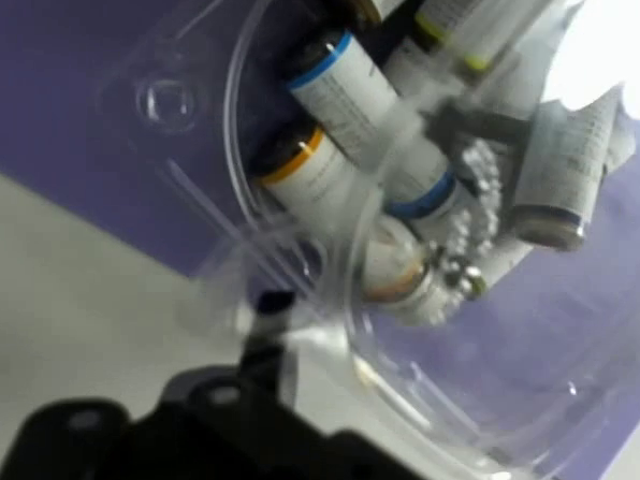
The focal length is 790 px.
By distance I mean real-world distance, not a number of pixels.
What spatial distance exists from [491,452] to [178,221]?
5.87 inches

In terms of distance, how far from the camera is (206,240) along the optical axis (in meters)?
0.247

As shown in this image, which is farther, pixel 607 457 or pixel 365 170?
pixel 607 457

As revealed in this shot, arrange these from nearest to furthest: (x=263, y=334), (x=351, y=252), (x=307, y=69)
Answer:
(x=263, y=334)
(x=307, y=69)
(x=351, y=252)

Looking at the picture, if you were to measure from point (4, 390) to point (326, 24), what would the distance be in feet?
0.477

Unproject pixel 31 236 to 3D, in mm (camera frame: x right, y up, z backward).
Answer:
(-83, 1, -232)

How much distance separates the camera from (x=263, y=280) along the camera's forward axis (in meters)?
0.256

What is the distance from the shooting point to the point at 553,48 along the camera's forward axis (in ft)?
0.779

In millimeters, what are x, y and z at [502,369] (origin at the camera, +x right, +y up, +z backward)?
(69, -49, -294)

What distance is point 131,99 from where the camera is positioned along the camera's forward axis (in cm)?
22.8

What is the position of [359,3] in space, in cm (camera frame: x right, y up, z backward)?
(1.1, 6.6, -21.8)

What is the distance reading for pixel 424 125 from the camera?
23.7 centimetres

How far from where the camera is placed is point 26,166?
0.225 metres

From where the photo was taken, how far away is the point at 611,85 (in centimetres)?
24.2

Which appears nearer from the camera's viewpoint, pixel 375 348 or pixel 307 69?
pixel 307 69

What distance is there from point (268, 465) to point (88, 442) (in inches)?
1.02

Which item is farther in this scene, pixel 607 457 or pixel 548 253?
pixel 607 457

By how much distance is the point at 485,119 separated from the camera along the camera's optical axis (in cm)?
24.1

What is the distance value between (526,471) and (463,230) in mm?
116

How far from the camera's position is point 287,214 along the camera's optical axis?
239 mm

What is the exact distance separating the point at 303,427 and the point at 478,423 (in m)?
0.204

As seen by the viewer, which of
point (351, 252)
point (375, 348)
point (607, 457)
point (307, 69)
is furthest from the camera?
point (607, 457)

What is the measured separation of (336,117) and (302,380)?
9.7 centimetres
